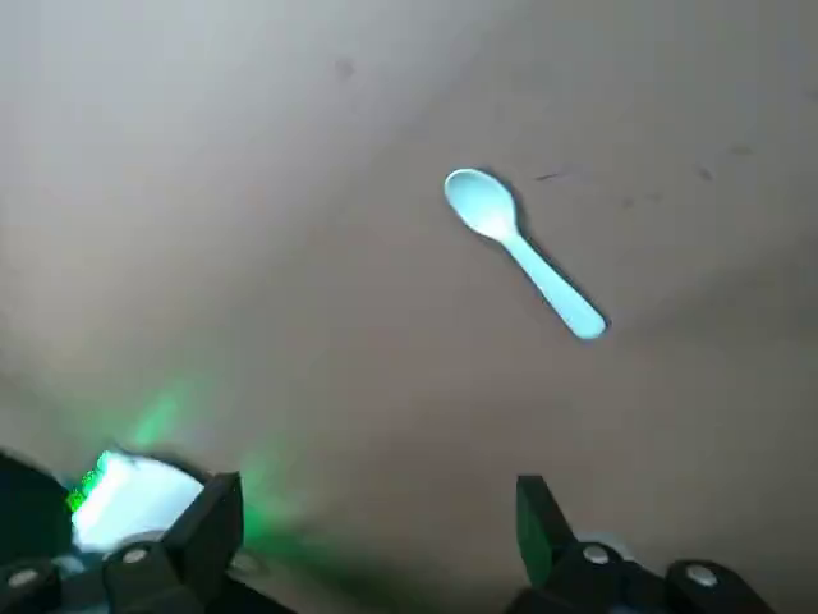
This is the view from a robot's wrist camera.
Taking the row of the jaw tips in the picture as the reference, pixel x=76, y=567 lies below it.
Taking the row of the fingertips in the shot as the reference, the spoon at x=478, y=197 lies above it.
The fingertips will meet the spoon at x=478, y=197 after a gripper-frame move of 0.05 meters to the right, 0.11 meters up and 0.17 meters forward.
